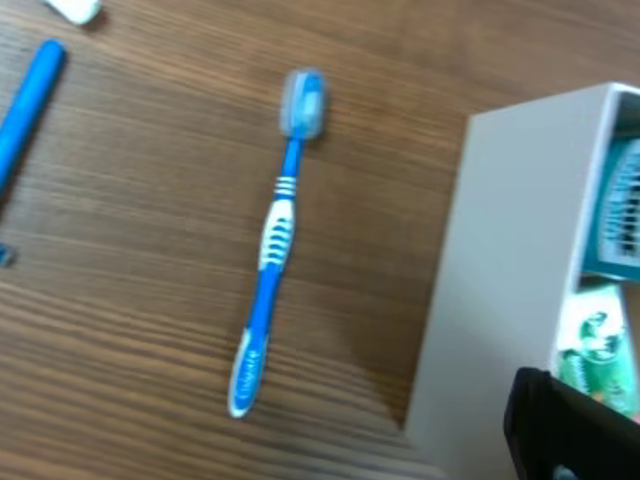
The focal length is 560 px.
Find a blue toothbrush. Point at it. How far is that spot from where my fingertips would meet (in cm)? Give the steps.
Where the fingertips would meet: pixel (235, 395), depth: about 9.5 cm
Blue toothbrush: pixel (303, 92), depth: about 28.1 cm
Ahead = object depth - fingertip depth = 28.1 - 9.5 = 18.6 cm
Right of the fingertips: about 3.2 cm
Down from the fingertips: about -8.7 cm
Distance = sqrt(ahead^2 + right^2 + down^2) = sqrt(18.6^2 + 3.2^2 + (-8.7)^2) = 20.8 cm
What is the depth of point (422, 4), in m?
0.314
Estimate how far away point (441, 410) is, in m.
0.280
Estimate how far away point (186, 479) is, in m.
0.294
